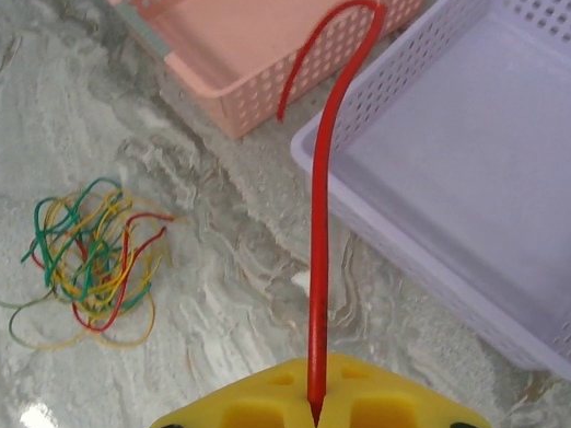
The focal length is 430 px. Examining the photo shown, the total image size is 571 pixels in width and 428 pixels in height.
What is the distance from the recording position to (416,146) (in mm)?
406

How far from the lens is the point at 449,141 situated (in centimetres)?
40.6

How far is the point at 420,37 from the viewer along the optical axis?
0.376 metres

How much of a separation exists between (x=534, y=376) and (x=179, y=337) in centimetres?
28.4

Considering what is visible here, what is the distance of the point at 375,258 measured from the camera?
367 millimetres

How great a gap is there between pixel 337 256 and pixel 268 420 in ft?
0.988

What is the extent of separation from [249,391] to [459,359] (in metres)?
0.306

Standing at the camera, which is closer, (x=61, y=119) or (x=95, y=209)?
(x=95, y=209)

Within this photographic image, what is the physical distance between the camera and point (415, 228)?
1.227 feet

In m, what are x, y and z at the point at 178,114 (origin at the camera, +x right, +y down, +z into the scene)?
(-0.107, -0.100, 0.437)

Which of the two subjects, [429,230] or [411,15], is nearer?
[429,230]

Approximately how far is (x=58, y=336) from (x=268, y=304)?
17.2cm

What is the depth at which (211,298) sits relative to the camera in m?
0.361

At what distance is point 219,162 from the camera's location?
413mm

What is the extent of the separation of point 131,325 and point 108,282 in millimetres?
44

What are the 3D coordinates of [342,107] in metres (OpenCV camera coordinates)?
(0.047, -0.086, 0.342)

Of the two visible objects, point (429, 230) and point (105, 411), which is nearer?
point (105, 411)

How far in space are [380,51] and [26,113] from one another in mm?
372

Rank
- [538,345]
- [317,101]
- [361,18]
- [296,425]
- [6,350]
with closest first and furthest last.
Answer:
[296,425]
[538,345]
[6,350]
[361,18]
[317,101]

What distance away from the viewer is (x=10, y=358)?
35.0 cm

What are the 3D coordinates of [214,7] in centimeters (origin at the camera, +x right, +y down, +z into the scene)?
(-8.0, -23.6, 49.1)

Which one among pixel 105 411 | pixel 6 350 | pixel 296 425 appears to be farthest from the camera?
pixel 6 350

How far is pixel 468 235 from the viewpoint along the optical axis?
36.8 centimetres
